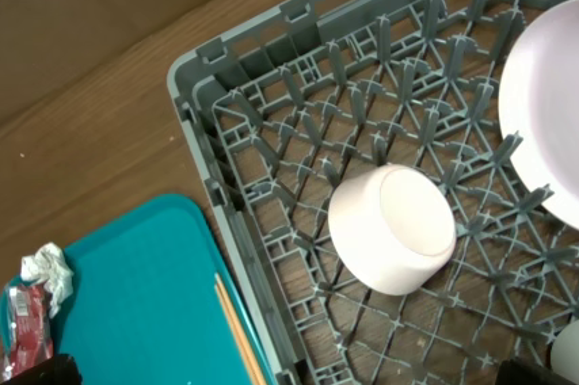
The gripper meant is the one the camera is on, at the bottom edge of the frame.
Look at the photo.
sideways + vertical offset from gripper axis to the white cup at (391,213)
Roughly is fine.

8 centimeters to the right; 7 centimeters down

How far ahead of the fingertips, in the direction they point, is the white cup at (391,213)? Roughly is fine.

~26 centimeters

